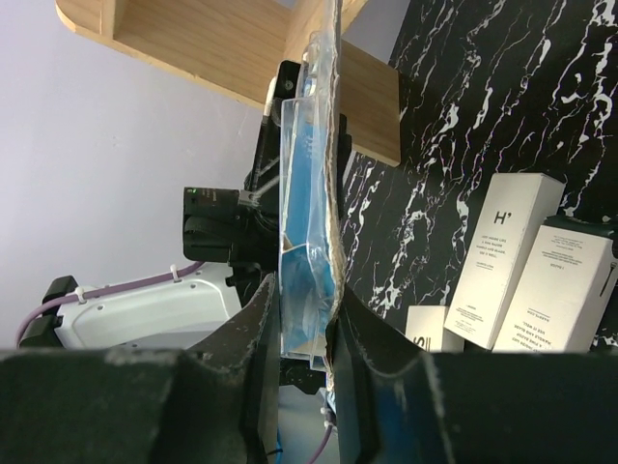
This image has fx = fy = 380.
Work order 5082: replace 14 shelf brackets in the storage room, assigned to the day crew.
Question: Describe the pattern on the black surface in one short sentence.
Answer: It has white, marble-like veins running across it.

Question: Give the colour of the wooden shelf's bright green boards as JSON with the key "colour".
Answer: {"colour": "light brown, not bright green"}

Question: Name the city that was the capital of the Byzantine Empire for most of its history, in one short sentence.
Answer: Constantinople was the capital of the Byzantine Empire for most of its history.

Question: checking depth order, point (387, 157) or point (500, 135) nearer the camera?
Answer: point (500, 135)

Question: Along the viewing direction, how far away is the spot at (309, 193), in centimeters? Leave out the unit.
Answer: 11.7

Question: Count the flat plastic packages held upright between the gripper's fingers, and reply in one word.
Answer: One

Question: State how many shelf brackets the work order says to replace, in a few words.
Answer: 14 shelf brackets

